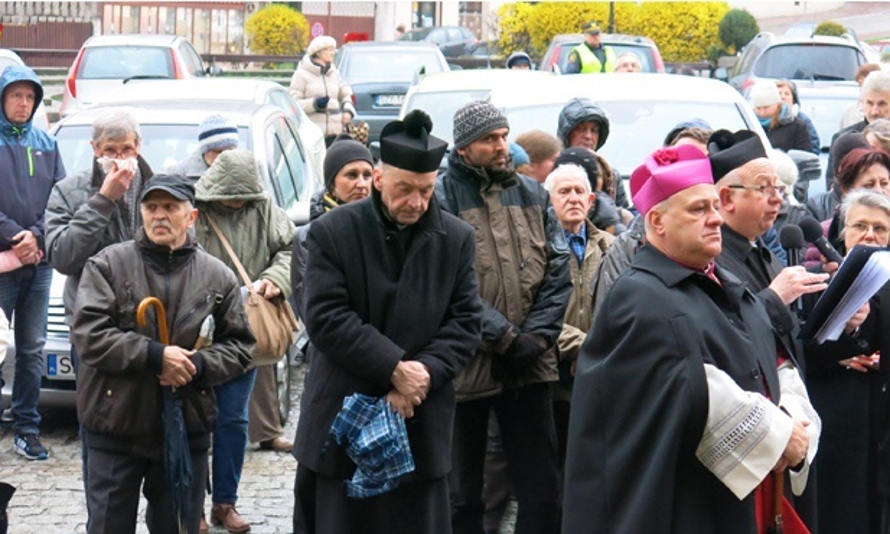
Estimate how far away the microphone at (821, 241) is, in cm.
710.5
